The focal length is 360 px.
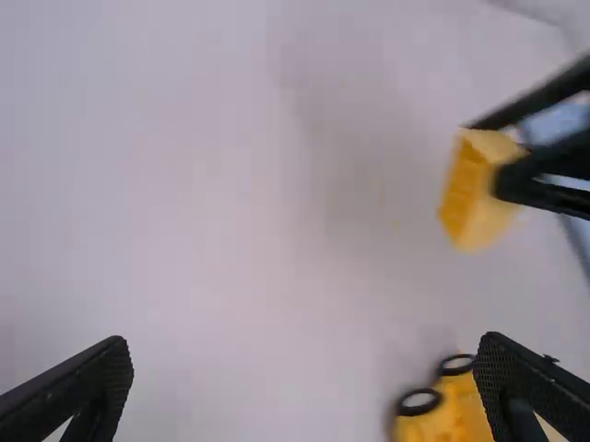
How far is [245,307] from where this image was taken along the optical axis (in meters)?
0.19

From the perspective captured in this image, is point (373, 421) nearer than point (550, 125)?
Yes

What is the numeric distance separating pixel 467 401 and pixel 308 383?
0.336 ft

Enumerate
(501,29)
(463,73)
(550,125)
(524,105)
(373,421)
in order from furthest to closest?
(501,29)
(550,125)
(463,73)
(373,421)
(524,105)

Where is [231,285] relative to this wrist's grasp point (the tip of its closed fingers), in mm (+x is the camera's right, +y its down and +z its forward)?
(-38, -2, 93)

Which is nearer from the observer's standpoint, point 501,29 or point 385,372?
point 385,372

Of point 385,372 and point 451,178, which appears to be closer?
point 451,178

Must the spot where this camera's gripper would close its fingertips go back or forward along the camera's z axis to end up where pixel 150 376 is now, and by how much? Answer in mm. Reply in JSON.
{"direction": "forward", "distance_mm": 61}

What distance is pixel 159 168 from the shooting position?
0.18 m

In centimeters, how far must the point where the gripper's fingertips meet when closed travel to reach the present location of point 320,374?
11.8

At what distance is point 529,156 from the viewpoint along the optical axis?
13.4 cm

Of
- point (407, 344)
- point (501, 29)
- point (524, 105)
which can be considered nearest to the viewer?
point (524, 105)

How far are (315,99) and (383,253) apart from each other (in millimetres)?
124

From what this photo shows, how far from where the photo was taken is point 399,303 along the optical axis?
0.25 meters

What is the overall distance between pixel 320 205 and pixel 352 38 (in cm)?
17.8

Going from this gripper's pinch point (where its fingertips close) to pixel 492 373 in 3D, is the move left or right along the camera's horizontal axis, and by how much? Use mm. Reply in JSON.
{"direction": "right", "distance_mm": 46}

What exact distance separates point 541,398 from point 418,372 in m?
0.19

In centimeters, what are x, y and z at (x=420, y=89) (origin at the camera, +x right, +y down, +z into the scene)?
(11.8, -13.5, 35.8)

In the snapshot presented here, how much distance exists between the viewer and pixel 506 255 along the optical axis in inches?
13.90

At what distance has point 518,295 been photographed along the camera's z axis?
34.4 centimetres

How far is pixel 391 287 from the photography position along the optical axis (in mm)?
252

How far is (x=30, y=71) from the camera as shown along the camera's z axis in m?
0.17

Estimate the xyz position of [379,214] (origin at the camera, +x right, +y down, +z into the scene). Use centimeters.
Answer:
(5.7, -0.8, 26.8)

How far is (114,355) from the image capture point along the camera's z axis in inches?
3.43

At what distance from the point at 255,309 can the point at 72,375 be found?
12.3 cm

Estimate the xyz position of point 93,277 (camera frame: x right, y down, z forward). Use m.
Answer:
(-0.091, 0.023, 0.155)

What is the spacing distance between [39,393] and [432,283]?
0.857ft
